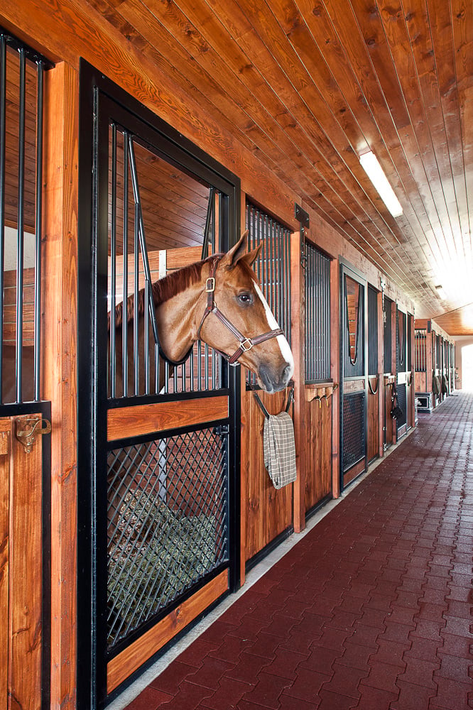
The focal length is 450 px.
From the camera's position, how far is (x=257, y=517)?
8.65 ft

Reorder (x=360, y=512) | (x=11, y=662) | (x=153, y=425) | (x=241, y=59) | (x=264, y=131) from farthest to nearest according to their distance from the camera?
(x=360, y=512), (x=264, y=131), (x=241, y=59), (x=153, y=425), (x=11, y=662)

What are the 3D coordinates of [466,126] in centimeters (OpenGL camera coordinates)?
(155, 154, -300)

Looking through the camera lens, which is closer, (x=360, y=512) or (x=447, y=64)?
(x=447, y=64)

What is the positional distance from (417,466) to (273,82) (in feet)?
14.5

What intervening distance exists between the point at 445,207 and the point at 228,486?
3.91 meters

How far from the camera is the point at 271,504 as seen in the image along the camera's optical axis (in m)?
2.84

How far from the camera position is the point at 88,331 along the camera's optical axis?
1.39 metres

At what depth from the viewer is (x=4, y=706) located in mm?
1147

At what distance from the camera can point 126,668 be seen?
1565 millimetres

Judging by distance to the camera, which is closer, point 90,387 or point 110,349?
point 90,387

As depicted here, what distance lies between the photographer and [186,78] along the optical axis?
91.2 inches

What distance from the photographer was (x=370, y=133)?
299 cm

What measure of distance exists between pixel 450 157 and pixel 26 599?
3.86 meters

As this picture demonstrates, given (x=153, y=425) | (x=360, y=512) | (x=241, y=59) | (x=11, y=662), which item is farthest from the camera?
(x=360, y=512)

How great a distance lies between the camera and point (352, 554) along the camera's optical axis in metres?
2.78

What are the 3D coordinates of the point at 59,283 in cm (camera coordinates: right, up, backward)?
(-52, 21, -131)

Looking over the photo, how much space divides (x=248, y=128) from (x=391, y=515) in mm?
3028

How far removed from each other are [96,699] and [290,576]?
51.9 inches

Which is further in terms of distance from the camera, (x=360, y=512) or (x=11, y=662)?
(x=360, y=512)

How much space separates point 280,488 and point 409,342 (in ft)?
21.4

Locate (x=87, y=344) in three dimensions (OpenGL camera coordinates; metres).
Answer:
(-0.46, 0.03, -1.39)

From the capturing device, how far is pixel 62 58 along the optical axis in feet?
4.30
